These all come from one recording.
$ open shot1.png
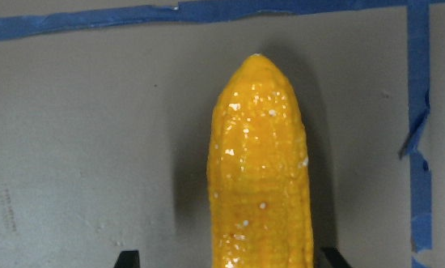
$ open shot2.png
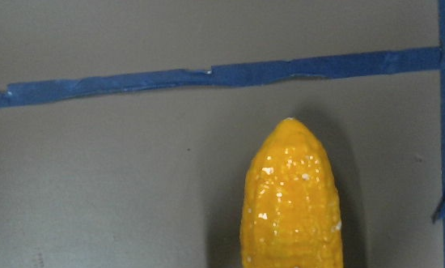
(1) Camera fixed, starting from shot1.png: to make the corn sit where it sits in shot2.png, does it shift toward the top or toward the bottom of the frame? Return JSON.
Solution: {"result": "toward the bottom"}
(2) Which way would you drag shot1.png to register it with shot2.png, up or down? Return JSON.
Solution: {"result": "down"}
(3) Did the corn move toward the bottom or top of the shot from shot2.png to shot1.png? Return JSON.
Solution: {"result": "top"}
